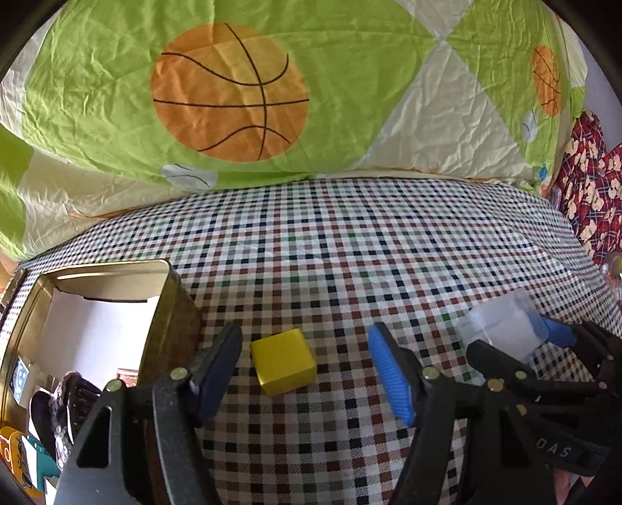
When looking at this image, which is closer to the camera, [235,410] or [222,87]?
[235,410]

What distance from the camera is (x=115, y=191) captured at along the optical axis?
23.1cm

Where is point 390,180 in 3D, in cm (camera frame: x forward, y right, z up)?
(29.4, 11.8, 11.6)

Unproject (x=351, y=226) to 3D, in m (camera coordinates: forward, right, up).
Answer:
(0.226, 0.046, 0.038)

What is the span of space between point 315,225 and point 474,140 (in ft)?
0.90

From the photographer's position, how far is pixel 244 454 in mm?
97

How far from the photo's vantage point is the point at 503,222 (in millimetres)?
228

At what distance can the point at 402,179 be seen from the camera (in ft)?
0.97

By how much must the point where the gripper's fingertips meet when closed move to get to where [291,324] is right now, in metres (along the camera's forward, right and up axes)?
(0.027, -0.008, -0.005)

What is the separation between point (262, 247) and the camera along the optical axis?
21.1cm

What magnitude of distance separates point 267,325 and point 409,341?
9.8 cm

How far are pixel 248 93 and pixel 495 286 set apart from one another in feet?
0.96

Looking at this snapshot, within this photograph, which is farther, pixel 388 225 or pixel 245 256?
pixel 388 225

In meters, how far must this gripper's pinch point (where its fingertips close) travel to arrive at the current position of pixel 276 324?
0.03

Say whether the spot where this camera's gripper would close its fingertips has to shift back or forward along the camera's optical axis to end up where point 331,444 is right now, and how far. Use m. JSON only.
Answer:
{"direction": "back", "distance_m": 0.029}

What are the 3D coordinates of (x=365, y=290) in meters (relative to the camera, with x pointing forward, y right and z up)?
(0.175, 0.046, -0.019)

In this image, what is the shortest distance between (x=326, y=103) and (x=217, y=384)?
24.7cm

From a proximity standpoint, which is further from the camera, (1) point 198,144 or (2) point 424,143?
(2) point 424,143

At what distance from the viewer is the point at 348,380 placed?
0.13 m

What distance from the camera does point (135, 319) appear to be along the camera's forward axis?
5.93 inches

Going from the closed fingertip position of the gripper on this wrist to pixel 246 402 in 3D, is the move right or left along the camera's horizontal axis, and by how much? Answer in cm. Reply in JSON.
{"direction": "left", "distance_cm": 3.4}

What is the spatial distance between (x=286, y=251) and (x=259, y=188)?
124 millimetres

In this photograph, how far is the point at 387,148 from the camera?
0.25 meters

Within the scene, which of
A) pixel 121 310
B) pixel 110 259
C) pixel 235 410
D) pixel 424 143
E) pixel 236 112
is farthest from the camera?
pixel 424 143

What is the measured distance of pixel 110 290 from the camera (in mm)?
154

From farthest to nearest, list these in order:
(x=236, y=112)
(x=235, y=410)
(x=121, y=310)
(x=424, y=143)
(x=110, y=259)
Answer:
(x=424, y=143), (x=110, y=259), (x=236, y=112), (x=121, y=310), (x=235, y=410)

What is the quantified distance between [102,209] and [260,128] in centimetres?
25.6
